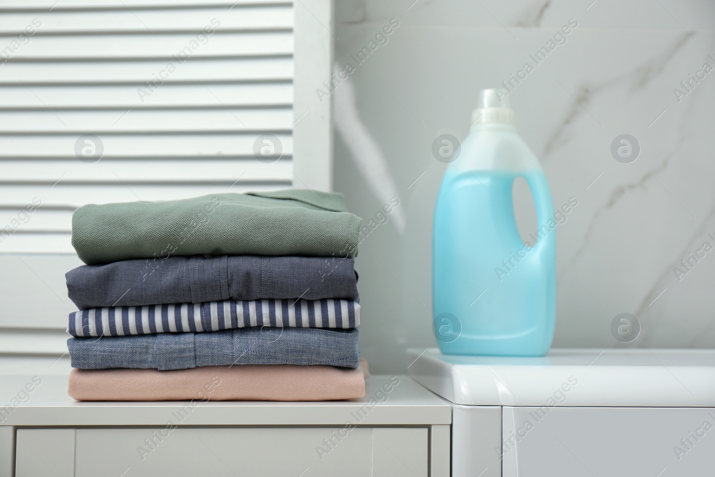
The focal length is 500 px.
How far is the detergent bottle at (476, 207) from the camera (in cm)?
62.2
